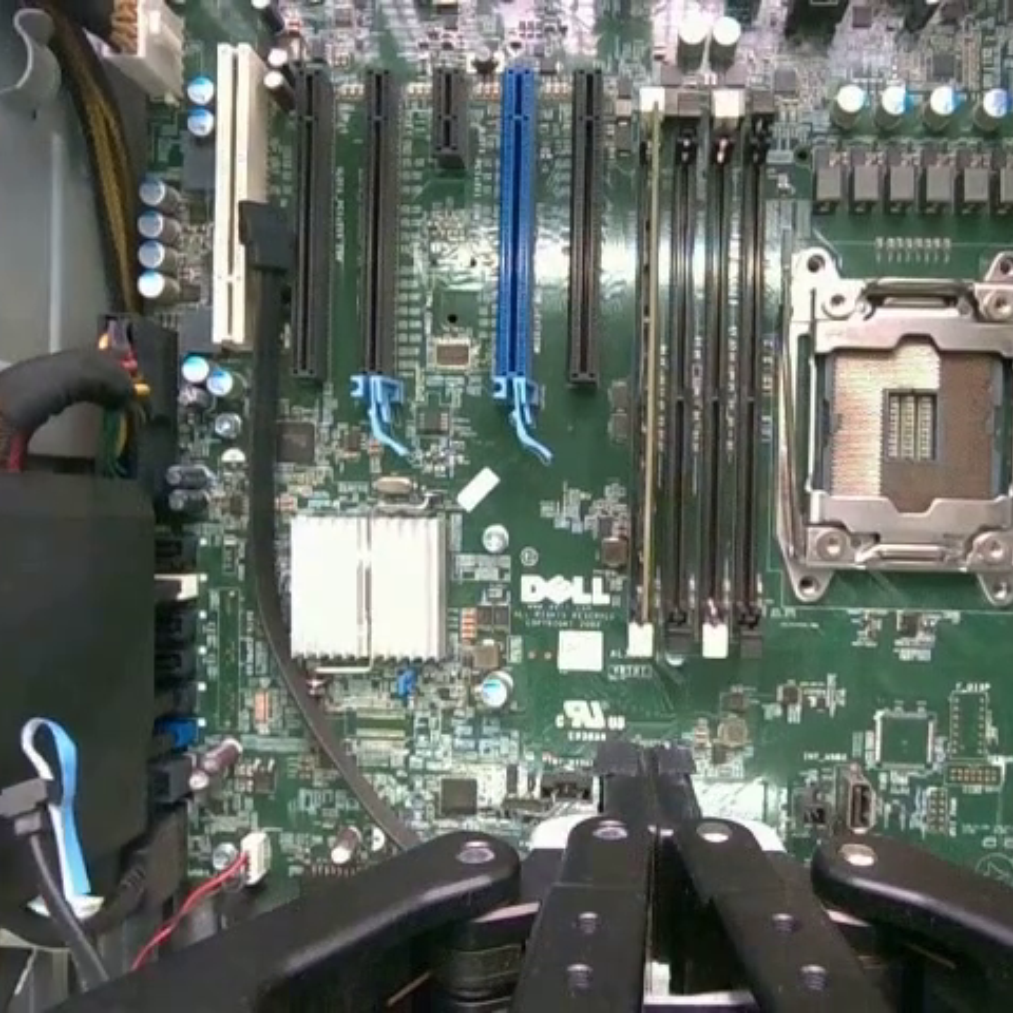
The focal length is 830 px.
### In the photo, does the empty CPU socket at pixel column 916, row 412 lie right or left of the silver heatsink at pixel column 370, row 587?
right

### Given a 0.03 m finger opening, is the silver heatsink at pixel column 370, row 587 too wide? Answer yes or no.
yes

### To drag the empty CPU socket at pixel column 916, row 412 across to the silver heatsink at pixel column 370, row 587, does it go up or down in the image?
down

